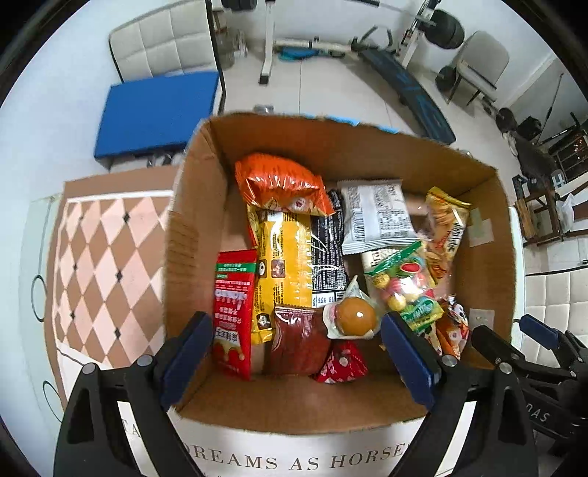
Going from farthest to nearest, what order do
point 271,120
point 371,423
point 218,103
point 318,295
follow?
point 218,103
point 318,295
point 271,120
point 371,423

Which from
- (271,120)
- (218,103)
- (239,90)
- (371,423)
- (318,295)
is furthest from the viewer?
(239,90)

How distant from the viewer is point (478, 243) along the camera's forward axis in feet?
0.73

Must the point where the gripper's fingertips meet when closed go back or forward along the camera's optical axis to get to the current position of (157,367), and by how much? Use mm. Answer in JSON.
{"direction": "back", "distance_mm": 66}

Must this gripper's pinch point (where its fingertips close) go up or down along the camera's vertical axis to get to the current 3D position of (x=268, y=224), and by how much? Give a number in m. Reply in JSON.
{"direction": "up", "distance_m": 0.059}

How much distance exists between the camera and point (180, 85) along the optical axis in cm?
51.5

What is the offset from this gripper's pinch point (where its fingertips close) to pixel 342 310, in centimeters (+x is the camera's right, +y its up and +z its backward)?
(4.4, -2.2, -7.1)

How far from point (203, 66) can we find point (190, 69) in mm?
51

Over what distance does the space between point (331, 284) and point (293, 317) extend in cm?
4.9

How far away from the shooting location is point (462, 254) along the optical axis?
9.90 inches

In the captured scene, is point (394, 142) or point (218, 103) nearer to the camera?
point (394, 142)

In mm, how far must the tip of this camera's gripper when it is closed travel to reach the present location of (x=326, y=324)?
86

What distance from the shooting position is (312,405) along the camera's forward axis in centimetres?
16.5

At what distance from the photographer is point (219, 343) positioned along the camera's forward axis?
0.21m

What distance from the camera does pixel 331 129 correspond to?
177 mm

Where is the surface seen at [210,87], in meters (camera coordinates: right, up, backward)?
(-0.270, 0.515, -0.546)

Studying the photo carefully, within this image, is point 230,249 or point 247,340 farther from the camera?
point 230,249

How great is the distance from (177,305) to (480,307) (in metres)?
0.33

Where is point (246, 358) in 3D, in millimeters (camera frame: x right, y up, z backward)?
(-47, -104, -194)

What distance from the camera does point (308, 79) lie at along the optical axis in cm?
122.5

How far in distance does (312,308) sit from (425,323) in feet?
0.40

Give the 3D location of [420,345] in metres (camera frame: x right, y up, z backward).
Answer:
(0.053, -0.041, -0.079)

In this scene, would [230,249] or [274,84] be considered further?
[274,84]

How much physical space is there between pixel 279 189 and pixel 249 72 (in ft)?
5.31

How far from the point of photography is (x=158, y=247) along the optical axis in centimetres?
25.2

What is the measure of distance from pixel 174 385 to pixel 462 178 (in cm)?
32.7

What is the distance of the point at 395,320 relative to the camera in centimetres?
9.9
